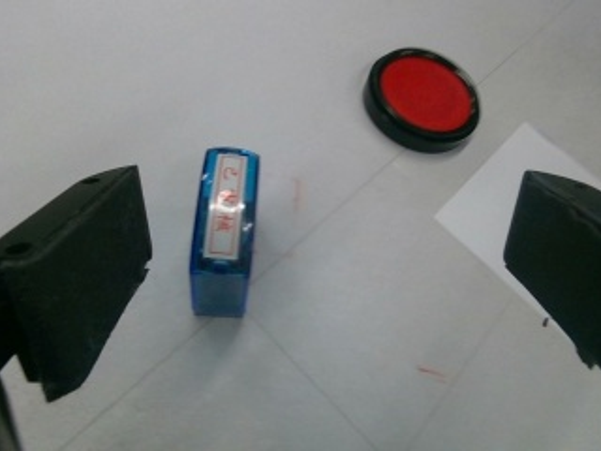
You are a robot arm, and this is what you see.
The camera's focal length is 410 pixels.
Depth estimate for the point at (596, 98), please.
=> 28.2 cm
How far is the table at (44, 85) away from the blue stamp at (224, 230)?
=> 14.5 cm
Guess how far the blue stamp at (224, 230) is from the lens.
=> 13.2 cm
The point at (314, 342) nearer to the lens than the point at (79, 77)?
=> yes
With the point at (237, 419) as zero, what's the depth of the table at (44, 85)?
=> 4.8 cm
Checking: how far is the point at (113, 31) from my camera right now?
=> 22.7 cm
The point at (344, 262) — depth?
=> 19.2 cm
